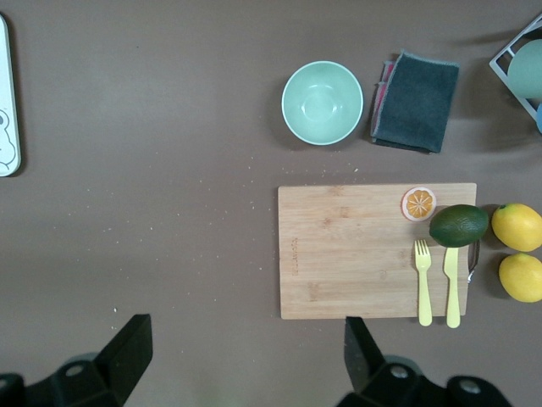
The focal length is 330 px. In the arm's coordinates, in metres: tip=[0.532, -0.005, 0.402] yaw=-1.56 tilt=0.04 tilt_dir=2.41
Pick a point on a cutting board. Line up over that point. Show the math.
Cutting board: at (347, 237)
Where the gripper would land: (271, 204)
Gap right in the image ≈ 0.128 m
Gap up in the image ≈ -0.055 m
Image right, in the arm's axes = (cos(yaw), sin(yaw)) = (cos(-1.56), sin(-1.56)) = (0.011, -1.000)
Image up, in the arm's axes = (-sin(yaw), cos(yaw)) = (1.000, 0.011)
Move = gap right × image right + gap up × image up = 0.128 × (0.011, -1.000) + (-0.055) × (1.000, 0.011) = (-0.054, -0.129) m
New position = tip + move = (0.532, -0.005) + (-0.054, -0.129) = (0.478, -0.134) m
Distance to move = √((-0.054)² + (-0.129)²) = 0.140 m
Lined up to begin with (within 0.02 m)? 0.140 ≥ 0.02, so no
